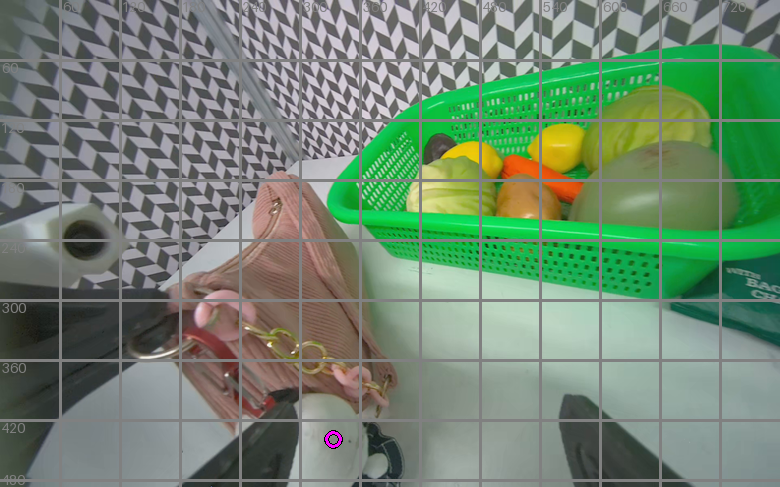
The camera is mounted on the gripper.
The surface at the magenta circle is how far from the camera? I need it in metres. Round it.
0.13 m
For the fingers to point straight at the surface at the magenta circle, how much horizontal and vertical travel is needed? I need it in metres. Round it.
0.04 m left; 0.04 m down
